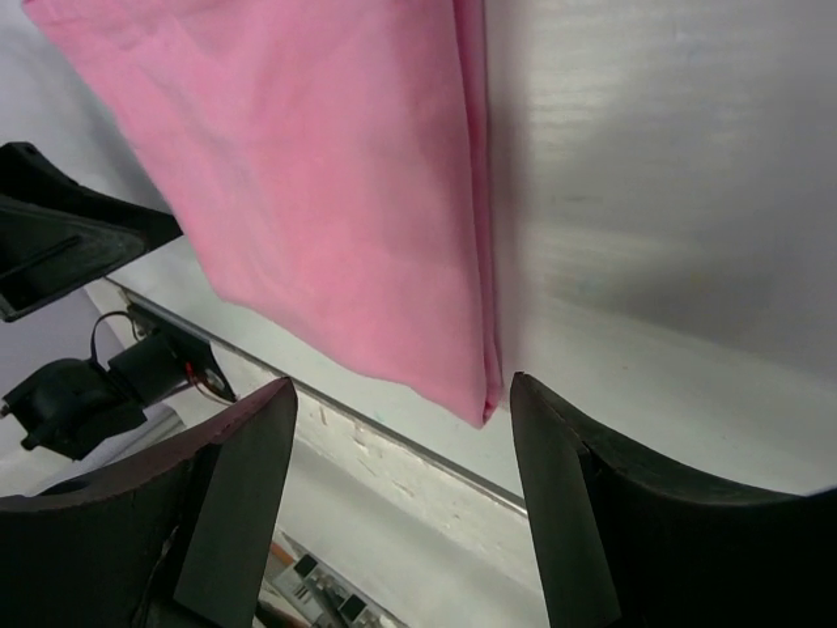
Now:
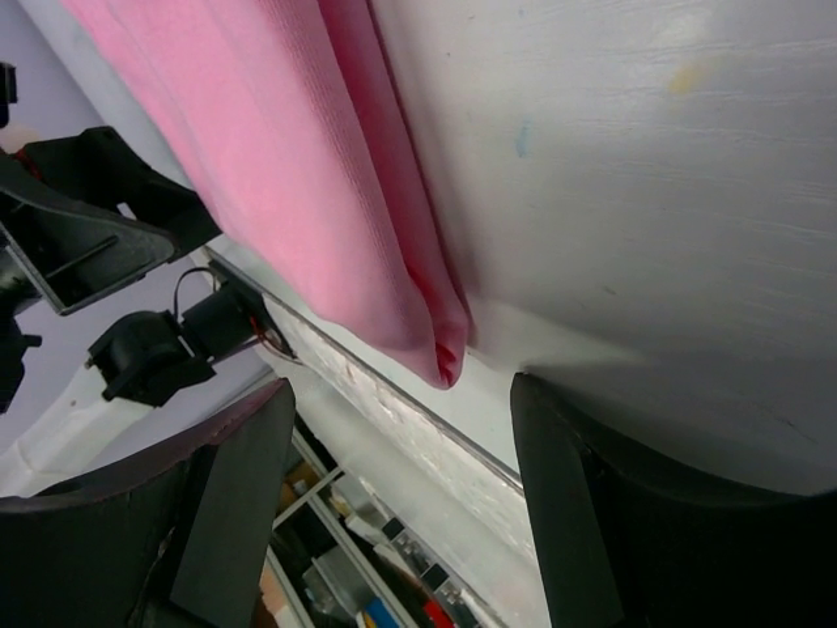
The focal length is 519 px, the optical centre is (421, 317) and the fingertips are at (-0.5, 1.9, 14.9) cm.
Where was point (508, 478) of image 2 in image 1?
[494, 495]
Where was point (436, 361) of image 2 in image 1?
[483, 410]
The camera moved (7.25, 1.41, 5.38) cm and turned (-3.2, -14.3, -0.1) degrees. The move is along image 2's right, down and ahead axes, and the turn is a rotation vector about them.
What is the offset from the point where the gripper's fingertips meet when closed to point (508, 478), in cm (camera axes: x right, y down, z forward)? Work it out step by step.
Match in image 1: (494, 495)
Lens distortion: small
With the camera's turn undone = (494, 495) rotated by (3.2, 14.3, 0.1) degrees = (631, 474)
Parallax in x = 631 - 508 = 123 px
Pixels from centre = 631 - 421 = 210 px
Depth = (focal length × move right - pixels from centre × move ahead) / parallax = (519 × 7.25 - 210 × 5.38) / 123 = (3762.75 - 1129.8) / 123 = 2632.95 / 123 = 21.4 cm
Right of the camera = (x - centre x) × depth / focal length = (508 - 421) × 21.4 / 519 = 3.6 cm
Down from the camera = (y - centre y) × depth / focal length = (478 - 317) × 21.4 / 519 = 6.6 cm
From the fingertips = (right, down, depth) - fingertips = (3.6, 6.6, 21.4) - (-0.5, 1.9, 14.9) = (4.1, 4.7, 6.5) cm
Would closing now pinch that exact spot? no
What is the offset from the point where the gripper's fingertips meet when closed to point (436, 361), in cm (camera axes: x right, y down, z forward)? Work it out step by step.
Match in image 1: (483, 410)
Lens distortion: small
With the camera's turn undone = (483, 410) rotated by (3.2, 14.3, 0.1) degrees = (620, 385)
Parallax in x = 620 - 436 = 184 px
Pixels from centre = 620 - 421 = 199 px
Depth = (focal length × move right - pixels from centre × move ahead) / parallax = (519 × 7.25 - 199 × 5.38) / 184 = (3762.75 - 1070.62) / 184 = 2692.13 / 184 = 14.6 cm
Right of the camera = (x - centre x) × depth / focal length = (436 - 421) × 14.6 / 519 = 0.4 cm
Down from the camera = (y - centre y) × depth / focal length = (361 - 317) × 14.6 / 519 = 1.2 cm
From the fingertips = (right, down, depth) - fingertips = (0.4, 1.2, 14.6) - (-0.5, 1.9, 14.9) = (0.9, -0.7, -0.3) cm
Would closing now pinch that exact spot? yes
